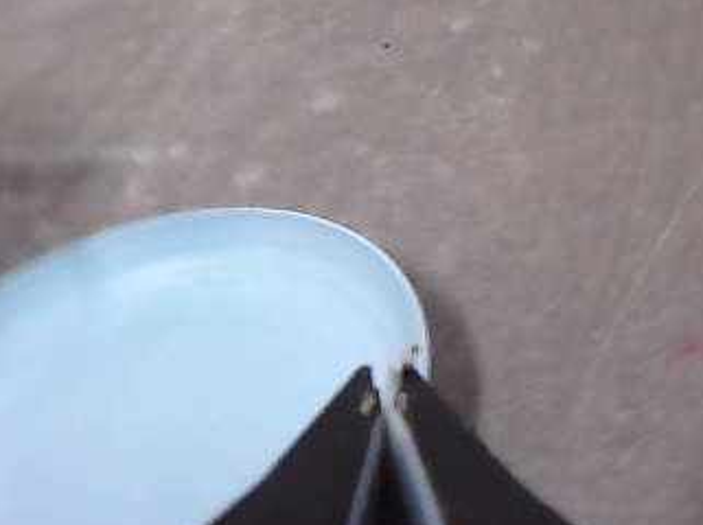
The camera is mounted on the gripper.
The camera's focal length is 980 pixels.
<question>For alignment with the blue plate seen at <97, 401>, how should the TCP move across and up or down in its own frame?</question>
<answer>97 millimeters left, then 112 millimeters down</answer>
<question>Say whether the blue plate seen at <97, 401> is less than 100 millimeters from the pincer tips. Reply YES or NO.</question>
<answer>NO</answer>
